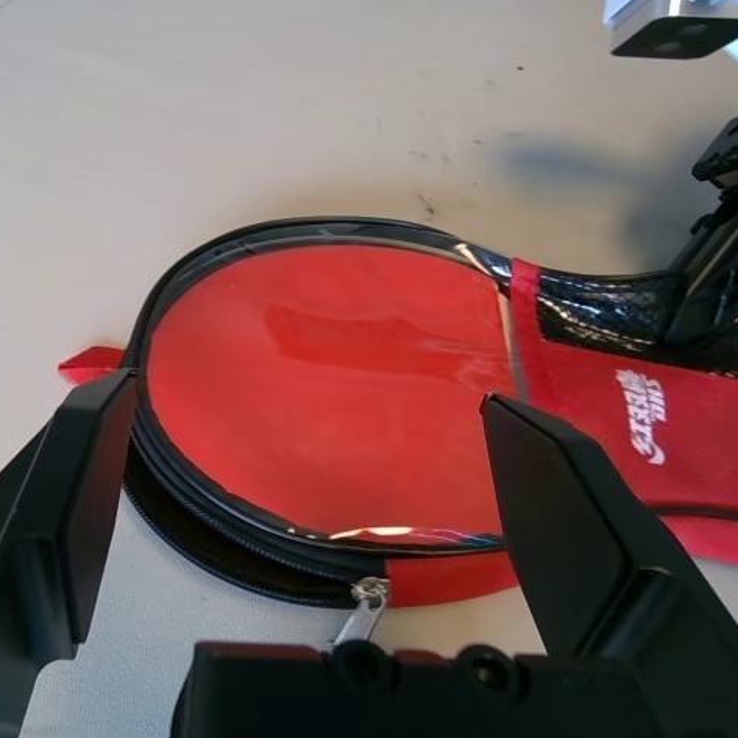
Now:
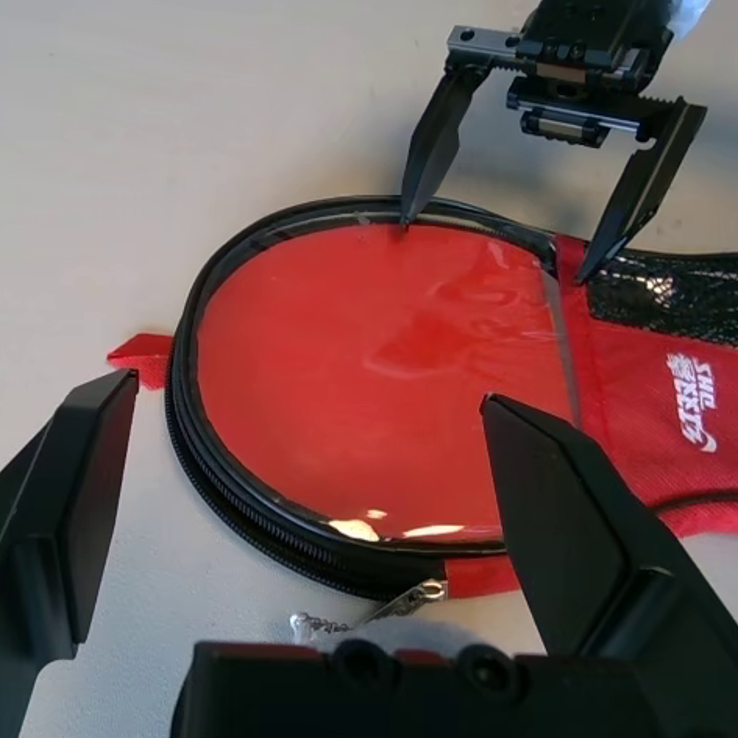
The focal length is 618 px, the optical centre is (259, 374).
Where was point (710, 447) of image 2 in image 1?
[658, 459]
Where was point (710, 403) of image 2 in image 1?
[660, 415]
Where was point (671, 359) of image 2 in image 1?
[621, 374]
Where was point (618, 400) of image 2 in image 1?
[569, 413]
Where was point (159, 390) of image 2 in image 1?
hidden
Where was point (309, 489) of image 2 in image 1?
[259, 499]
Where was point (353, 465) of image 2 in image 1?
[305, 476]
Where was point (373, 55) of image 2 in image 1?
[339, 87]
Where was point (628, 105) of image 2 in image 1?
moved
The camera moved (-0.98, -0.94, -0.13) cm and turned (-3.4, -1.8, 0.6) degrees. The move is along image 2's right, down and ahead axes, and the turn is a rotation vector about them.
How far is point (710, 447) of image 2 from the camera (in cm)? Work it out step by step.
Match in image 1: (658, 459)
Lens distortion: small
Corrected for the turn = (658, 459) rotated by (3.4, 1.8, -0.6) degrees = (684, 419)
Shift in y = 419 − 447 = -28 px
Pixels from centre = 419 − 374 = 45 px
Depth = (focal length × move down − pixels from centre × move ahead) ÷ shift = (618 × (-0.94) − 45 × (-0.13)) ÷ (-28) = (-580.92 − (-5.85)) ÷ (-28) = -575.07 ÷ (-28) = 20.5 cm
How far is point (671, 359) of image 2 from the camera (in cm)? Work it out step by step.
Match in image 1: (621, 374)
Lens distortion: small
Corrected for the turn = (621, 374) rotated by (3.4, 1.8, -0.6) degrees = (648, 333)
Shift in y = 333 − 359 = -26 px
Pixels from centre = 333 − 374 = -41 px
Depth = (focal length × move down − pixels from centre × move ahead) ÷ shift = (618 × (-0.94) − (-41) × (-0.13)) ÷ (-26) = (-580.92 − 5.33) ÷ (-26) = -586.25 ÷ (-26) = 22.5 cm
